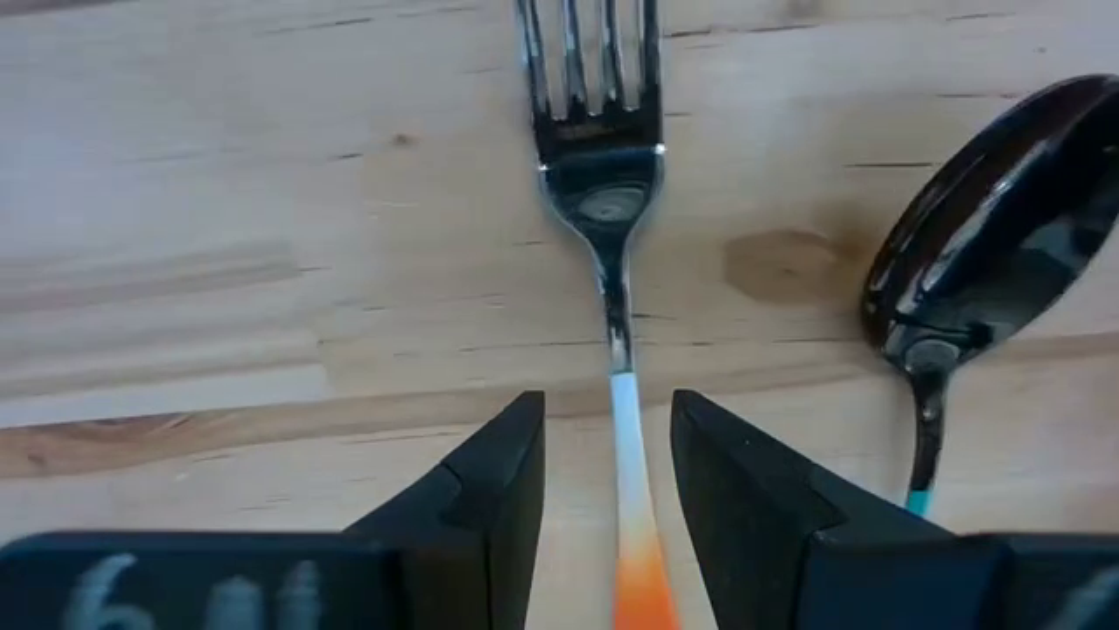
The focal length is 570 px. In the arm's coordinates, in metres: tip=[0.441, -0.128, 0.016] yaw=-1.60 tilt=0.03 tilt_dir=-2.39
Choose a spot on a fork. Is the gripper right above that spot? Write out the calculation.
Fork: pixel (611, 333)
Spot straight below the gripper: (605, 363)
Gap right in the image ≈ 0.001 m
Gap up in the image ≈ 0.008 m
Image right, in the arm's axes = (cos(yaw), sin(yaw)) = (cos(-1.60), sin(-1.60)) = (-0.029, -1.000)
Image up, in the arm's axes = (-sin(yaw), cos(yaw)) = (1.000, -0.029)
Move = gap right × image right + gap up × image up = 0.001 × (-0.029, -1.000) + 0.008 × (1.000, -0.029) = (0.008, -0.001) m
Goal = tip + move = (0.441, -0.128) + (0.008, -0.001) = (0.449, -0.129) m
Length of the move = √(0.008² + (-0.001)²) = 0.008 m
Lined up (within 0.02 m)? 0.008 < 0.02, so yes
